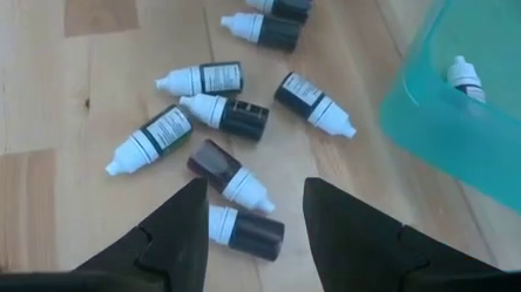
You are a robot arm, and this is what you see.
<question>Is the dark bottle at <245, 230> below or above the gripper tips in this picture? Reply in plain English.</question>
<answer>In the picture, the dark bottle at <245, 230> is below the gripper tips.</answer>
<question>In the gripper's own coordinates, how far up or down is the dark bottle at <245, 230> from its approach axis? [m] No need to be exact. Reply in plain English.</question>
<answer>Move the gripper 0.05m down.</answer>
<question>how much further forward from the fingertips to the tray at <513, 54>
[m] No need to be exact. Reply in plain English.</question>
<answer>Still 0.16m.</answer>
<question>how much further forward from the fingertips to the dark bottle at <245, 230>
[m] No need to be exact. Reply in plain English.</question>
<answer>Still 0.05m.</answer>
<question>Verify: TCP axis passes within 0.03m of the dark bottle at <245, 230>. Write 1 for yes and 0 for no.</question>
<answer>0</answer>
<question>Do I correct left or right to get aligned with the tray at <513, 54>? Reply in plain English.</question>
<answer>The tray at <513, 54>? right.</answer>
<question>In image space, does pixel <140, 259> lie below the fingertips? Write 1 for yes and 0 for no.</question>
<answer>1.</answer>
